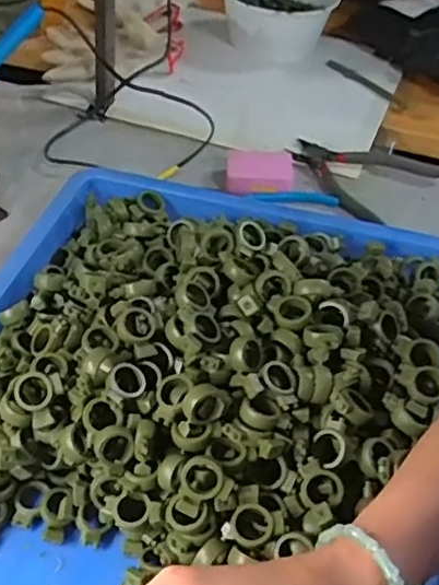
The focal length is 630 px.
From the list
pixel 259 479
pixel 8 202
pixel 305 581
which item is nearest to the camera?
pixel 305 581

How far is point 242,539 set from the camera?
37.8 centimetres

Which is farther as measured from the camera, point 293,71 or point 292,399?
point 293,71

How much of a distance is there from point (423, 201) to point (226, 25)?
1.499 feet

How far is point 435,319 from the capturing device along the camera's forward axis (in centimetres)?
51.0

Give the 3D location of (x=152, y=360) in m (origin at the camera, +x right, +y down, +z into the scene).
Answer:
(-0.048, 0.049, 0.445)

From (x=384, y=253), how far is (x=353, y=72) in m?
0.47

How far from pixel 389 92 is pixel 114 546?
753mm

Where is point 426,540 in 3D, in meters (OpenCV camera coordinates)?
(0.097, 0.117, 0.295)

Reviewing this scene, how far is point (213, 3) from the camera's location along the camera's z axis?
108.9 cm

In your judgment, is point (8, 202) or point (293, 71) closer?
point (8, 202)

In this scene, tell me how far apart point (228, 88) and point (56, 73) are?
23.8 cm

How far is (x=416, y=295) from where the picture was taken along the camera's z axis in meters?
0.52

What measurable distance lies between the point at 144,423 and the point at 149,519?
0.204 ft

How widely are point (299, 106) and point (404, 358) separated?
516 millimetres

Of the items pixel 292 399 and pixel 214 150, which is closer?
pixel 292 399

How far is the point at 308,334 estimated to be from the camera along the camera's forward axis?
44.7cm

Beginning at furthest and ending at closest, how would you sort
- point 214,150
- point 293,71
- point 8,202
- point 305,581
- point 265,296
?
point 293,71 > point 214,150 > point 8,202 > point 265,296 > point 305,581

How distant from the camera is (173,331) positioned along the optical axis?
0.45 meters

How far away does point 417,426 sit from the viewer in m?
0.43

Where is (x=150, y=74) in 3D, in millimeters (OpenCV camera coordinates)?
(-95, -288, 876)

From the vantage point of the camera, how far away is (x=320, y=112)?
2.894ft

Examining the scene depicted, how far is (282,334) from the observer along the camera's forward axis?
18.00 inches
